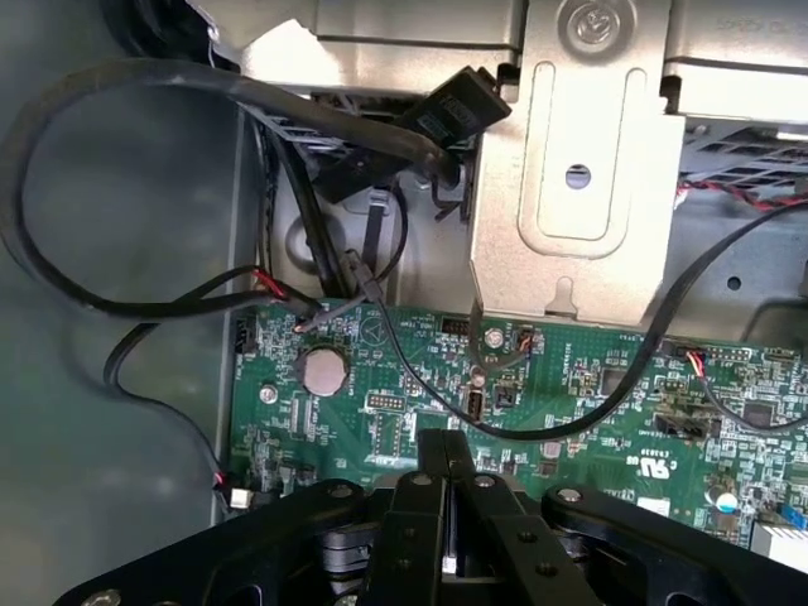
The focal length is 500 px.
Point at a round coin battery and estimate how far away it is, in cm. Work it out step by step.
Pixel: (325, 371)
Edges: (297, 371), (349, 371)
Span in the image = 349 − 297 = 52 px
Actual span ≈ 2.2 cm
Depth = focal length × actual span / span in the image = 500 × 2.2 / 52 = 21.2 cm
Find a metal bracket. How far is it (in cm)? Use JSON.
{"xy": [575, 190], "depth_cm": 12.3}
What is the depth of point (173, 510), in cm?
18.5
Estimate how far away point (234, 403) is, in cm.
22.2
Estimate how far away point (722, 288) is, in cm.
21.4
